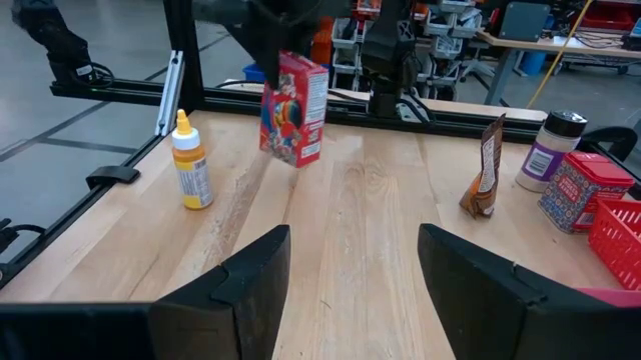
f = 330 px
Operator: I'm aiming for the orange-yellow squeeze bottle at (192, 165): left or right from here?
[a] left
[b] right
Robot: [a]
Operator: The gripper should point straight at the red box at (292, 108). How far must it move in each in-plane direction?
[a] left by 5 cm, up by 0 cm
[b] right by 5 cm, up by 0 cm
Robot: [a]
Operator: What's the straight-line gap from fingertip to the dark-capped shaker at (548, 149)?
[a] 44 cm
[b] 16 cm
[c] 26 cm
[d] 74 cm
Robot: [a]
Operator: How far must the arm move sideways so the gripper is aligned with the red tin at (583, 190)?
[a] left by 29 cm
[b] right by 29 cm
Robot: [b]
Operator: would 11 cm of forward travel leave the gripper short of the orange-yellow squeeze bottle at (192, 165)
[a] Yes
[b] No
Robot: [a]
